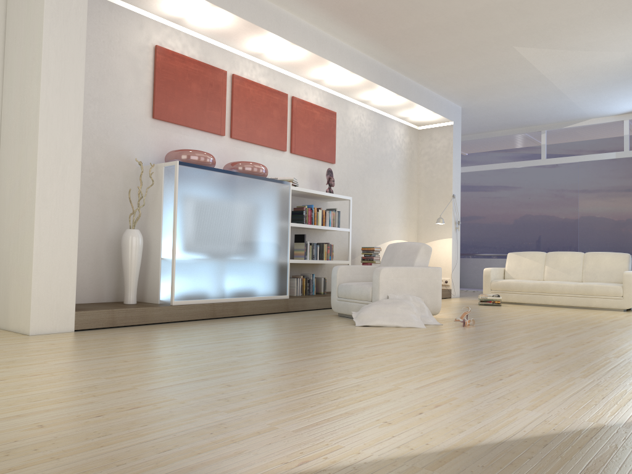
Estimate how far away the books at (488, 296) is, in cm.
841.7
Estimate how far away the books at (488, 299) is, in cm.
841.3
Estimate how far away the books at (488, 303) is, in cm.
841.2
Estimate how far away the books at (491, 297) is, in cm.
841.5
